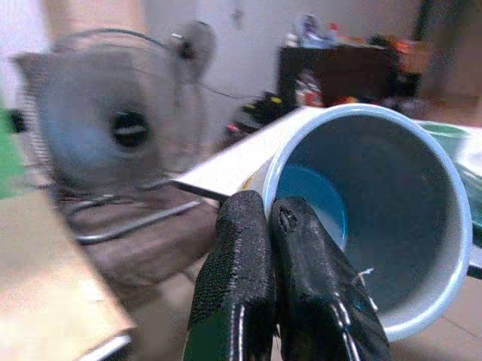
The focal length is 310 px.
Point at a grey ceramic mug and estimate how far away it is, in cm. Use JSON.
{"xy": [382, 186], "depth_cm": 12.8}
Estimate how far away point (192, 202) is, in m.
0.91
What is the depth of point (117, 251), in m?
0.74
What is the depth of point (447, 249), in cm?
9.9
